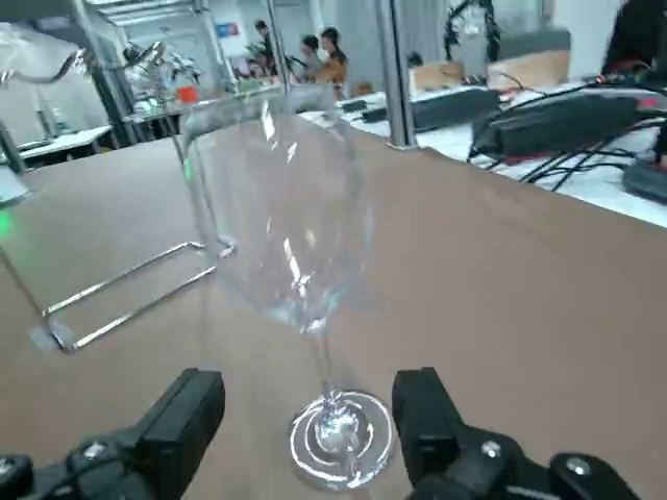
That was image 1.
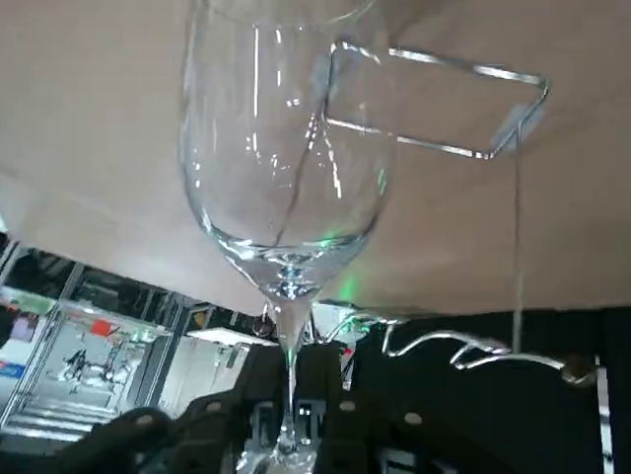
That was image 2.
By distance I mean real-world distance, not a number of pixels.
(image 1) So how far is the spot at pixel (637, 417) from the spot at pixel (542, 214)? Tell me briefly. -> Around 28.6 centimeters, point to point.
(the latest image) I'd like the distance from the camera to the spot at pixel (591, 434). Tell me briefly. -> The depth is 106.2 centimeters.
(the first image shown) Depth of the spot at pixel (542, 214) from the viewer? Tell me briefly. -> Depth: 46.3 centimeters.
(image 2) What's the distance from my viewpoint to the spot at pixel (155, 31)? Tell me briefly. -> Depth: 38.2 centimeters.
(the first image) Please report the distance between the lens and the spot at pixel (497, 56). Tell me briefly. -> Looks like 143.7 centimeters.
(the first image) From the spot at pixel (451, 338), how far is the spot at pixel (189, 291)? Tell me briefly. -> It's about 29.4 centimeters.
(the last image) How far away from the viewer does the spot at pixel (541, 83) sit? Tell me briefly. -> 34.5 centimeters or so.
